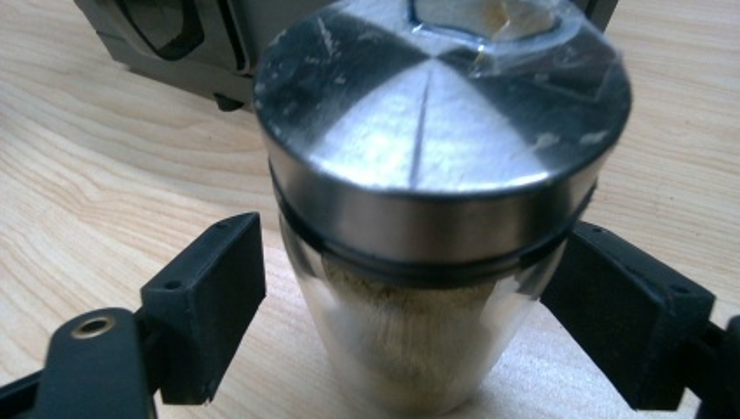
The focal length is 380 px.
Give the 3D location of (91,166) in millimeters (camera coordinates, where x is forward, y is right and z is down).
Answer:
(148, -109, -17)

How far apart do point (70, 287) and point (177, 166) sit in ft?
0.177

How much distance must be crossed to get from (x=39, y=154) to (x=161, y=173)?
0.189ft

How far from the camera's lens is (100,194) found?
0.138 m

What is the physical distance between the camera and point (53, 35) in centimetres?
23.0

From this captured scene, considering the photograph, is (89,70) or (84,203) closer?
(84,203)

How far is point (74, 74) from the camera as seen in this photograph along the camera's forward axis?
197 mm

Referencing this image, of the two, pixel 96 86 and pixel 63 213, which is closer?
pixel 63 213

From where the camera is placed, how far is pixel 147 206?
0.133 meters

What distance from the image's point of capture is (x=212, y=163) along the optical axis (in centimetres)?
14.6

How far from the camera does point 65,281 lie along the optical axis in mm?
115

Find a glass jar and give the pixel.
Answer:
[419, 262]

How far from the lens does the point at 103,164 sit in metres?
0.148

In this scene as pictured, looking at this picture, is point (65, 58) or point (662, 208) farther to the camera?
point (65, 58)

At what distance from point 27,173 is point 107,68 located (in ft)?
0.262

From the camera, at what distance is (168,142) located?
15.6 cm

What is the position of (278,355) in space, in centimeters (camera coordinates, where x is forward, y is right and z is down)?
(10.4, -2.5, 4.0)

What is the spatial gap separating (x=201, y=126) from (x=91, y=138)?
46 mm
